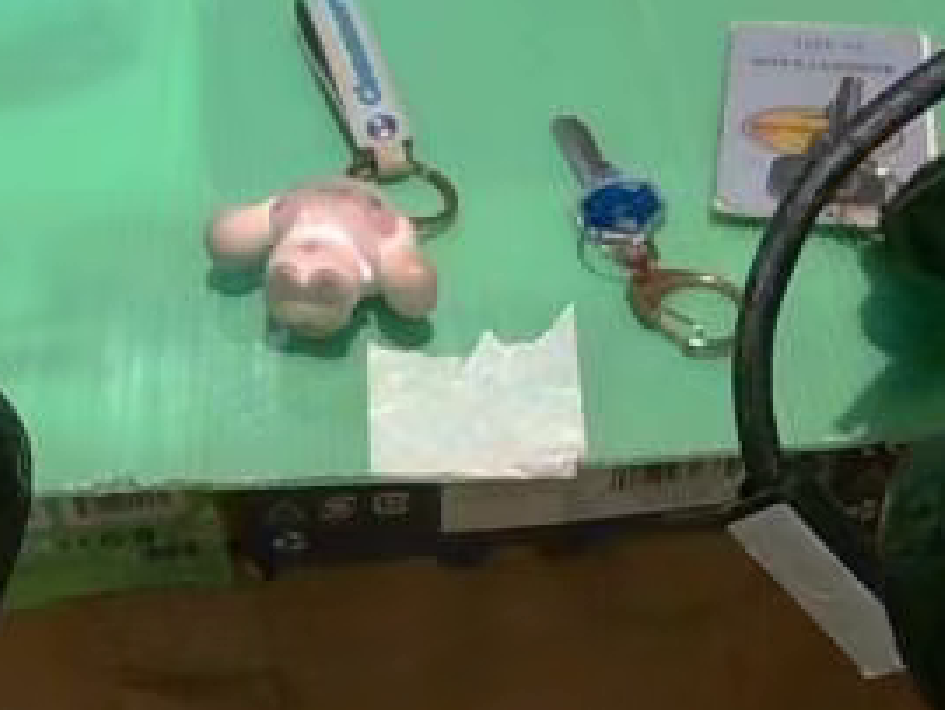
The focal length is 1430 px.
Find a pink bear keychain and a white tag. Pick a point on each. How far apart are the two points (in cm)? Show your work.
Pink bear keychain: pixel (330, 246), depth ≈ 30.6 cm
White tag: pixel (337, 40), depth ≈ 38.0 cm
Gap in the image plane ≈ 5.9 cm
Depth gap = 38.0 - 30.6 = 7.4 cm
Total distance = sqrt(gap in the image plane^2 + depth gap^2) = sqrt(5.9^2 + 7.4^2) = 9.5 cm
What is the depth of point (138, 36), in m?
0.40
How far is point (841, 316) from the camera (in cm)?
31.3
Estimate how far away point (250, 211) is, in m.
0.32
